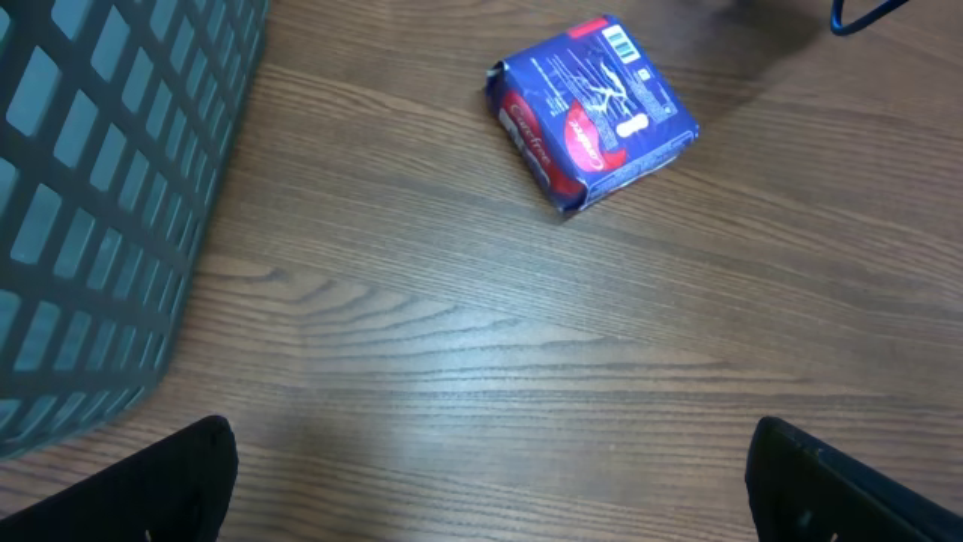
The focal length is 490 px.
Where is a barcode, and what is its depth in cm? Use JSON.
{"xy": [613, 32], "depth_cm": 38.4}
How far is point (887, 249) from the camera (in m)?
0.451
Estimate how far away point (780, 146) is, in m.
0.458
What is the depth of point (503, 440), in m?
0.353
